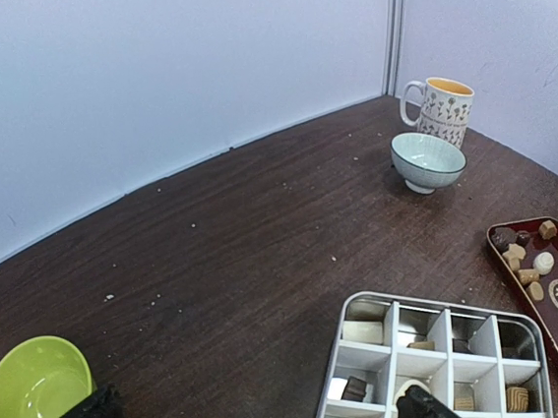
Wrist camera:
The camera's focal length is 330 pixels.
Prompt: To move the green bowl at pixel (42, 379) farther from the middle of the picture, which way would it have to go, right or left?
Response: left

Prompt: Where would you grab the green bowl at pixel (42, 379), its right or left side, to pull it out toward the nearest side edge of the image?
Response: left

